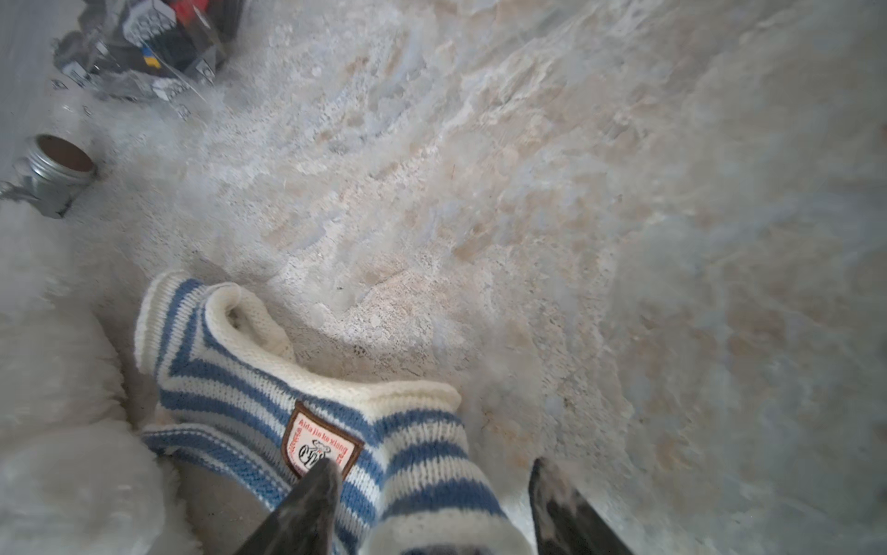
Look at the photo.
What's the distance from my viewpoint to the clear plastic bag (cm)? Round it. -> ~14 centimeters
